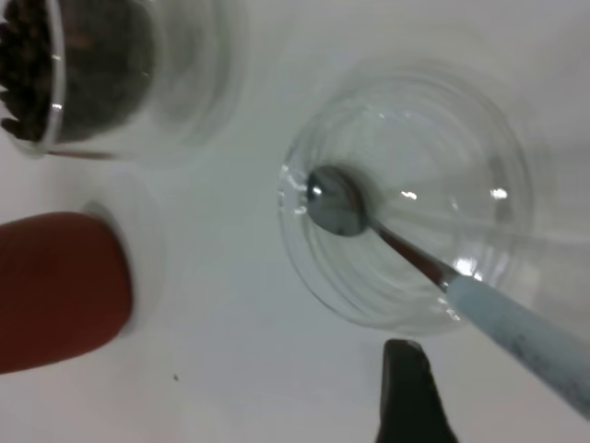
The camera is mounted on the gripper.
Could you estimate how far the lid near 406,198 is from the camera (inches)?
About 7.7 in
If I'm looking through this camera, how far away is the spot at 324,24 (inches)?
About 8.2 in
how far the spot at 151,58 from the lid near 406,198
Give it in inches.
About 4.6 in
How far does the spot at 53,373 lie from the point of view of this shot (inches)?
About 20.0 in
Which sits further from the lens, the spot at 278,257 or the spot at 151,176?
The spot at 151,176
